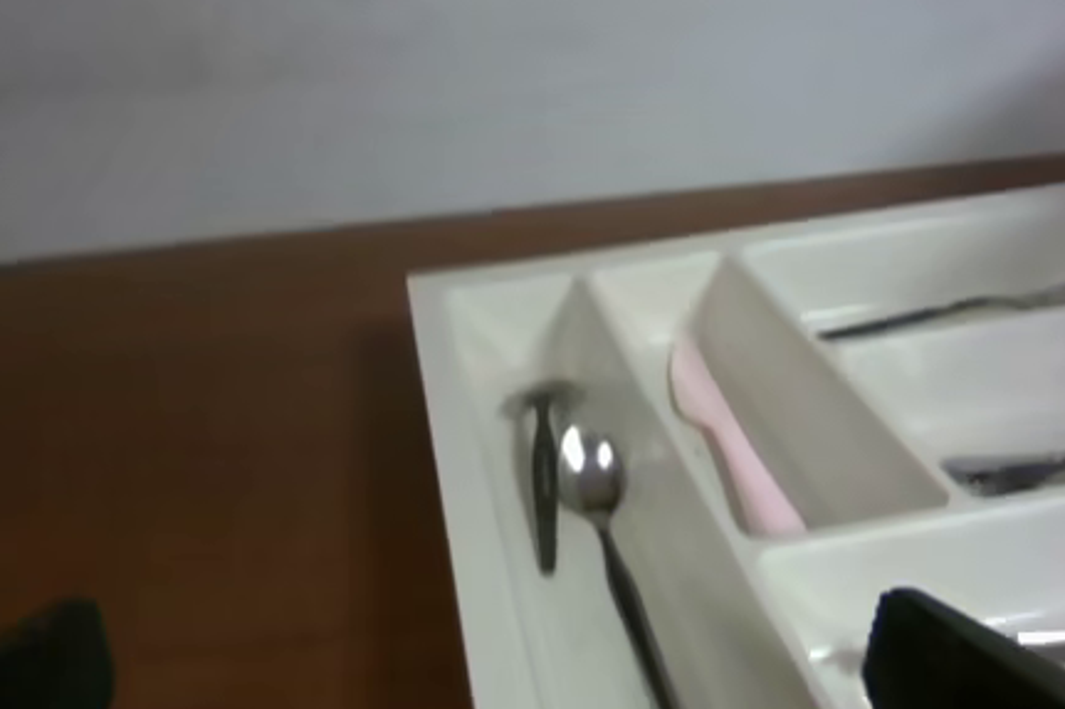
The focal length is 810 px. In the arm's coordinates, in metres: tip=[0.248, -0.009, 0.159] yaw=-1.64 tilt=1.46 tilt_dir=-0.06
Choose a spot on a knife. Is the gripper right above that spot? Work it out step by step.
Knife: pixel (727, 440)
Where the gripper would land: below the picture
Offset right in the picture ≈ 0.095 m
Offset up in the picture ≈ 0.228 m
Picture right, in the arm's axes = (cos(yaw), sin(yaw)) = (cos(-1.64), sin(-1.64)) = (-0.069, -0.998)
Picture up, in the arm's axes = (-sin(yaw), cos(yaw)) = (0.998, -0.069)
Move = offset right · picture right + offset up · picture up = 0.095 · (-0.069, -0.998) + 0.228 · (0.998, -0.069) = (0.221, -0.111) m
New position = tip + move = (0.248, -0.009) + (0.221, -0.111) = (0.469, -0.120) m
Distance to move = √(0.221² + (-0.111)²) = 0.247 m
Lined up (within 0.02 m)? 0.247 ≥ 0.02, so no
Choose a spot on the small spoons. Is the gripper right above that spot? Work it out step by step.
Small spoons: pixel (594, 512)
Where the gripper would land: below the picture
Offset right in the picture ≈ 0.030 m
Offset up in the picture ≈ 0.187 m
Picture right, in the arm's axes = (cos(yaw), sin(yaw)) = (cos(-1.64), sin(-1.64)) = (-0.069, -0.998)
Picture up, in the arm's axes = (-sin(yaw), cos(yaw)) = (0.998, -0.069)
Move = offset right · picture right + offset up · picture up = 0.030 · (-0.069, -0.998) + 0.187 · (0.998, -0.069) = (0.185, -0.043) m
New position = tip + move = (0.248, -0.009) + (0.185, -0.043) = (0.433, -0.052) m
Distance to move = √(0.185² + (-0.043)²) = 0.190 m
Lined up (within 0.02 m)? 0.190 ≥ 0.02, so no
